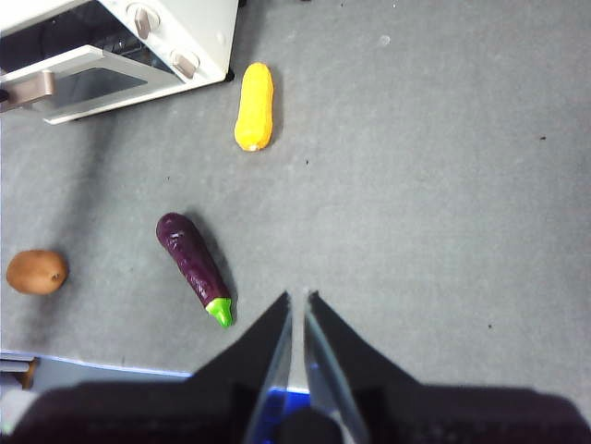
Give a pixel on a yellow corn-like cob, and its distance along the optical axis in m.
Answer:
[255, 106], 0.523 m

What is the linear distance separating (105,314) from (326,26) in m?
0.488

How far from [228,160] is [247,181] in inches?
1.93

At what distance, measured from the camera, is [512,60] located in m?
0.446

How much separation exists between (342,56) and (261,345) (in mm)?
515

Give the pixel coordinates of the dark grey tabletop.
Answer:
[443,166]

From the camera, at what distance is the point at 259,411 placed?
7.5 cm

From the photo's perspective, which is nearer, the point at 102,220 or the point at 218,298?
the point at 218,298

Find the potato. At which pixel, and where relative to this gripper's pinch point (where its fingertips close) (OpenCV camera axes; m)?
(37, 271), offset (-0.356, 0.042, 0.427)

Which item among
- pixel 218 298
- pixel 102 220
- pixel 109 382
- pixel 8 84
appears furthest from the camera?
pixel 102 220

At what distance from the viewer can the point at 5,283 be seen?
656 millimetres

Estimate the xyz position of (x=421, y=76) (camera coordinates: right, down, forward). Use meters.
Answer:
(0.138, -0.168, 0.486)

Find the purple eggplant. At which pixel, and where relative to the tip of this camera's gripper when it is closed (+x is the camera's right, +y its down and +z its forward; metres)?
(191, 267), offset (-0.129, 0.029, 0.350)

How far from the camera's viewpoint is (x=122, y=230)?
59.4cm

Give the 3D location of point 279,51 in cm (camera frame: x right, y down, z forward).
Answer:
(-3.4, -24.1, 59.4)

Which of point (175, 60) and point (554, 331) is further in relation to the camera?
point (175, 60)

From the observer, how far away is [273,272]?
0.475 m

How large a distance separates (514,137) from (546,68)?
83 millimetres

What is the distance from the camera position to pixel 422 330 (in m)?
0.390

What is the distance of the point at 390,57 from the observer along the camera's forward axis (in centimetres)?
51.3

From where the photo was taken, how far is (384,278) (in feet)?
1.382
